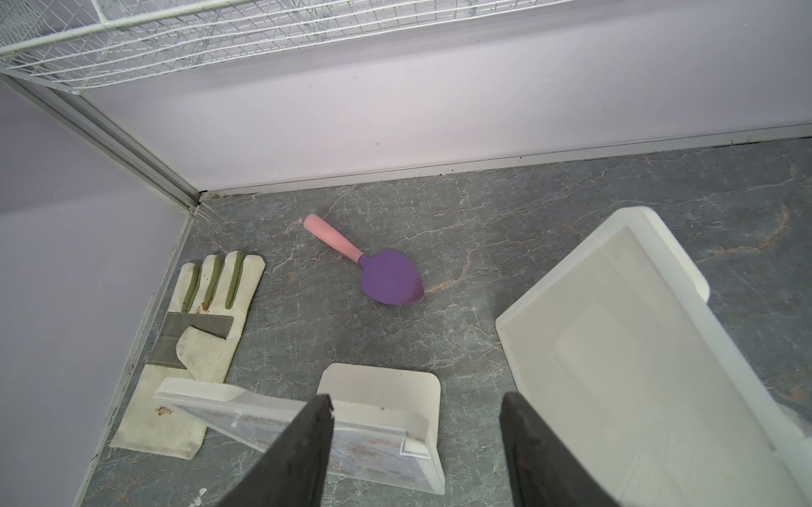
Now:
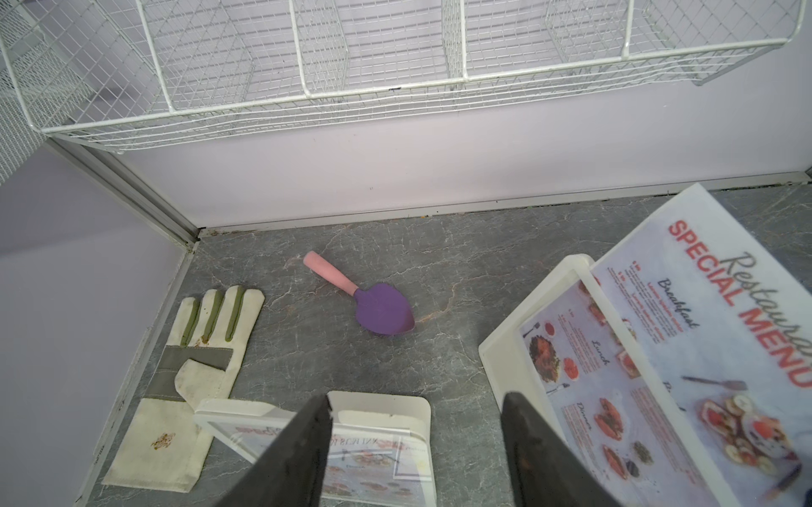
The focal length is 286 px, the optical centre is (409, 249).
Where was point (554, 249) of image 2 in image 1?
[588, 210]
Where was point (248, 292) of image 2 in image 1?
[247, 257]
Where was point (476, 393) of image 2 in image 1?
[492, 371]
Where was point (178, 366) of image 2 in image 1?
[179, 333]
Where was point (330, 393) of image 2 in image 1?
[332, 368]
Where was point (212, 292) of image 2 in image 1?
[212, 257]
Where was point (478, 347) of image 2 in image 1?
[495, 321]
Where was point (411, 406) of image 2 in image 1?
[419, 383]
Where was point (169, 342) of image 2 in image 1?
[170, 309]
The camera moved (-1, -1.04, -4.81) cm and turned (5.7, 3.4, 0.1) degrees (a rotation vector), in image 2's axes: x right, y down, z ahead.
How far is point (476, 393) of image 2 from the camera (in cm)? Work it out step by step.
Match in image 1: (492, 371)
Lens distortion: small, but non-square pixels can throw off triangulation
Depth ≈ 37.4 cm
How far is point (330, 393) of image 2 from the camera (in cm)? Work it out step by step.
Match in image 1: (332, 368)
Lens distortion: small, but non-square pixels can throw off triangulation
Depth ≈ 39.3 cm
